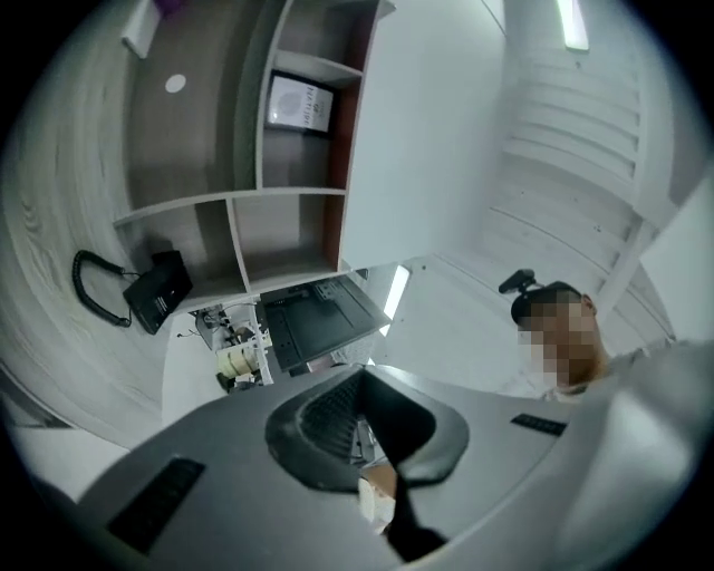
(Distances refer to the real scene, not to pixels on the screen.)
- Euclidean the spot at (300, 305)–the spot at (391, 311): 1469 mm
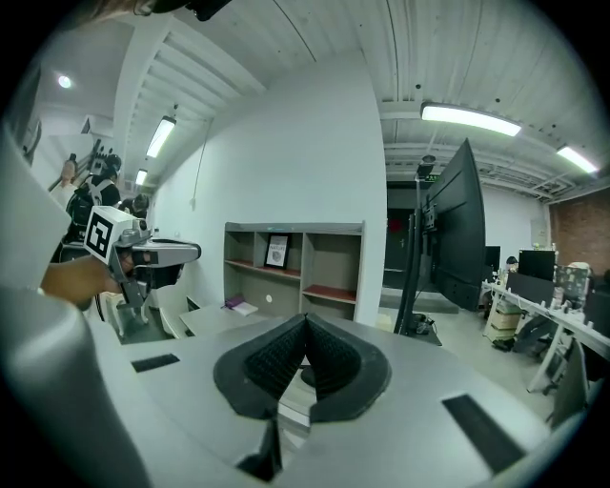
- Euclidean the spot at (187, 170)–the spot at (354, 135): 2308 mm
